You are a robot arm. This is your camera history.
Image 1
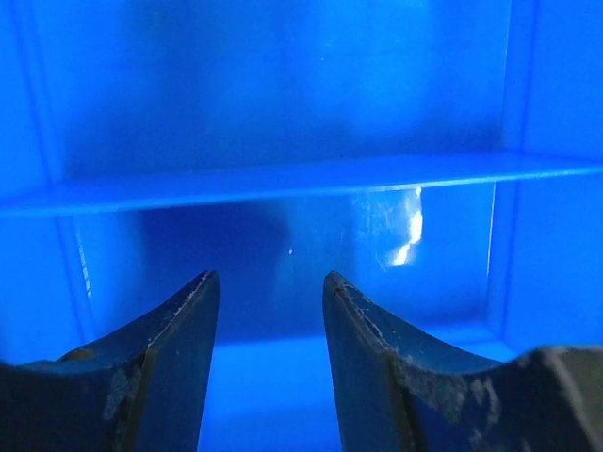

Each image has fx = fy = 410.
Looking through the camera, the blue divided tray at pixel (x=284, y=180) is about 13.6 centimeters away.
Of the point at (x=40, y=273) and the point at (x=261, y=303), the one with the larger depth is the point at (x=261, y=303).
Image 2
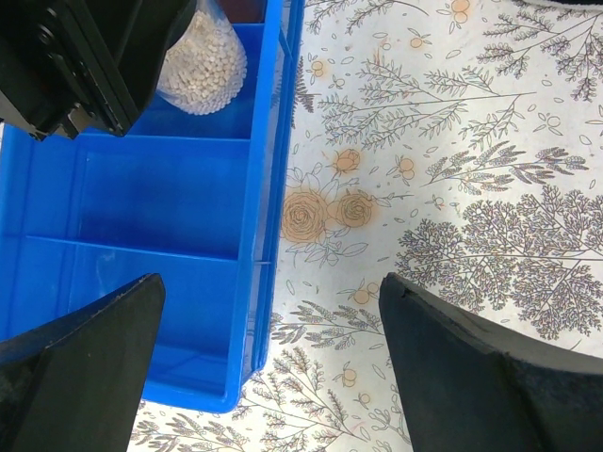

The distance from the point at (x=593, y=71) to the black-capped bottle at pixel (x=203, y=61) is 27.5 centimeters.
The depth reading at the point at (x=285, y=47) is 30.4 centimeters.
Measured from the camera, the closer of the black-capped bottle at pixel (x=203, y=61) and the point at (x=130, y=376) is the point at (x=130, y=376).
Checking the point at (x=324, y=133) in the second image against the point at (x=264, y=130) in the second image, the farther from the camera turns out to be the point at (x=324, y=133) in the second image.
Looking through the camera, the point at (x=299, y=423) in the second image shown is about 31.4 centimeters away.
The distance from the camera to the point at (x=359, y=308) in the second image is 31.5 centimeters.
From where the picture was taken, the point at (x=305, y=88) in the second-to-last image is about 16.2 centimeters away.
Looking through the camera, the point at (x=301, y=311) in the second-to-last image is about 17.1 centimeters away.
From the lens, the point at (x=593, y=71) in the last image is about 30.5 centimeters away.
